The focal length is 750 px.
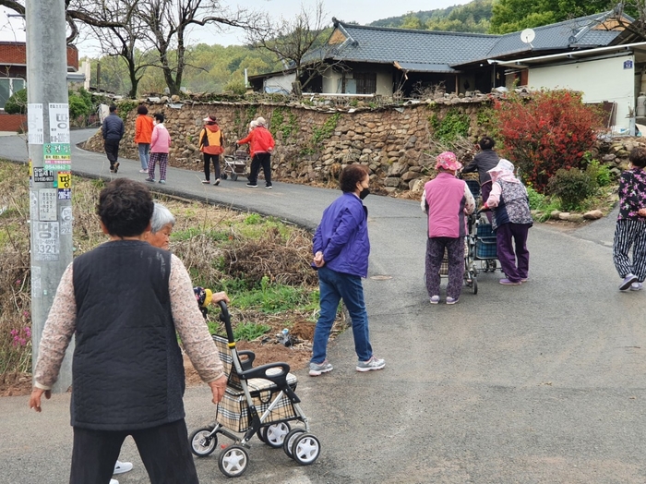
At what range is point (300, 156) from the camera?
22.2m

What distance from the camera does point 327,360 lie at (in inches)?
281

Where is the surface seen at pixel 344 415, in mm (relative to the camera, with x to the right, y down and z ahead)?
(165, 1320, 5730)

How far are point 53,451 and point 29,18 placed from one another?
11.2 ft

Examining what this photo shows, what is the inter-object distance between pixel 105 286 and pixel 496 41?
134ft

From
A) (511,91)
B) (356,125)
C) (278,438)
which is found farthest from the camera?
(356,125)

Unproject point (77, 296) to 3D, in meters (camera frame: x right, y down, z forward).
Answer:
(-1.12, 0.25, 3.44)

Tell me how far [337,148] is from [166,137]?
17.1 feet

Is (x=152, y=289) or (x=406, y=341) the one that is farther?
(x=406, y=341)

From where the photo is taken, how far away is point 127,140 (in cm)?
2722

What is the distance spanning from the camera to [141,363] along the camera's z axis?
3.37 metres

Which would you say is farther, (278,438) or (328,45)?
(328,45)

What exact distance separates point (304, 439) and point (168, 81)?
30.5 metres

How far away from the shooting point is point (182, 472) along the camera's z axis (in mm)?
3514

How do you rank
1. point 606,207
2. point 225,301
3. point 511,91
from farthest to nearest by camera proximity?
point 511,91
point 606,207
point 225,301

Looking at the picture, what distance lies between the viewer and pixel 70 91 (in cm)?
4544

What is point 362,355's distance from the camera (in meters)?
6.71

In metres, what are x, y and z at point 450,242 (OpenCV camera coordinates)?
(1.48, 0.01, 8.72)

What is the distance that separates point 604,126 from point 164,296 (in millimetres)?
17353

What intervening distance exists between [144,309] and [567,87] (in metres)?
22.0

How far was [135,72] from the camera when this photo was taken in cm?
3447

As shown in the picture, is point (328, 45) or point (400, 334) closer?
point (400, 334)

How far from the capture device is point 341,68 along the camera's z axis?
3625 centimetres
